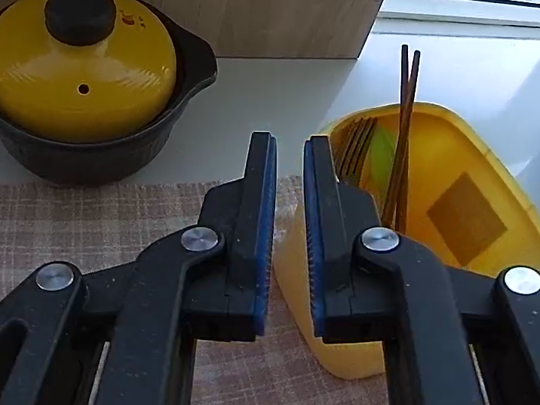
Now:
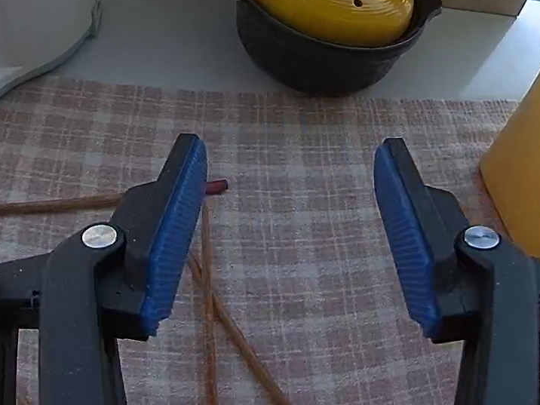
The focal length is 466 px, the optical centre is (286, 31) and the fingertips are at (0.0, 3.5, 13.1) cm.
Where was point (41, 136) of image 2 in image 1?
out of view
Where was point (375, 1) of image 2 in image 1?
[132, 74]
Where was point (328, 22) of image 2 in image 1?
[55, 114]
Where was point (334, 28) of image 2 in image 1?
[63, 120]
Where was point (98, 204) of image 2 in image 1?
out of view
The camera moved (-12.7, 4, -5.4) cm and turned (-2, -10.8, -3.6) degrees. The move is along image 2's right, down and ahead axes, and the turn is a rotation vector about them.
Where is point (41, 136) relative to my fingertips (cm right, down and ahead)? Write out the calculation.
In image 1: out of view, so can't triangulate
Estimated depth ≈ 29.9 cm
Right of the camera ≈ -17.9 cm
Down from the camera ≈ 7.6 cm
Offset = (right, down, depth) − fingertips = (-17.9, 7.6, 29.9) − (0.0, 3.5, 13.1) = (-17.9, 4.1, 16.8) cm
Between the fingers? no
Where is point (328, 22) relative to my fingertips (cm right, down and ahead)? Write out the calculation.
In image 1: (55, 114)
Lens distortion: too large to triangulate
Estimated depth ≈ 33.7 cm
Right of the camera = (x − centre x) × depth ÷ focal length = (328 − 286) × 33.7 ÷ 466 = 3.0 cm
Down from the camera = (y − centre y) × depth ÷ focal length = (22 − 31) × 33.7 ÷ 466 = -0.7 cm
Offset = (right, down, depth) − fingertips = (3.0, -0.7, 33.7) − (0.0, 3.5, 13.1) = (3.0, -4.2, 20.6) cm
Between the fingers? no
